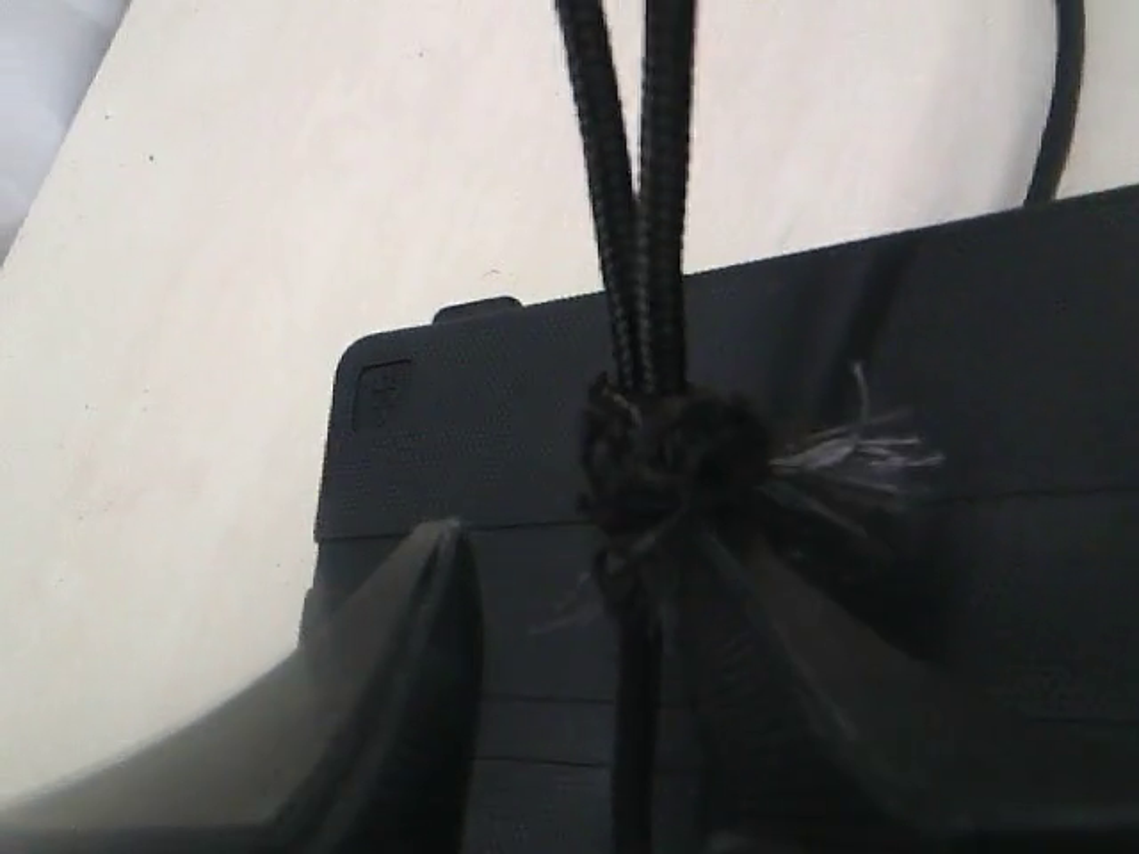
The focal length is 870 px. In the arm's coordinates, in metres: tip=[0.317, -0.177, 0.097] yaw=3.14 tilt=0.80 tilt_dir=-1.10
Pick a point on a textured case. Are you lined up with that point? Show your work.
Textured case: pixel (993, 324)
Going straight down, the gripper lands at: (781, 655)
Offset right in the image ≈ 0.059 m
Offset up in the image ≈ 0.056 m
Image right, in the arm's axes = (cos(yaw), sin(yaw)) = (cos(3.14), sin(3.14)) = (-1.000, 0.002)
Image up, in the arm's axes = (-sin(yaw), cos(yaw)) = (-0.002, -1.000)
Move = offset right * image right + offset up * image up = 0.059 * (-1.000, 0.002) + 0.056 * (-0.002, -1.000) = (-0.059, -0.056) m
Goal = tip + move = (0.317, -0.177) + (-0.059, -0.056) = (0.258, -0.233) m
Length of the move = sqrt((-0.059)^2 + (-0.056)^2) = 0.081 m
Lined up (within 0.02 m)? 0.081 >= 0.02, so no
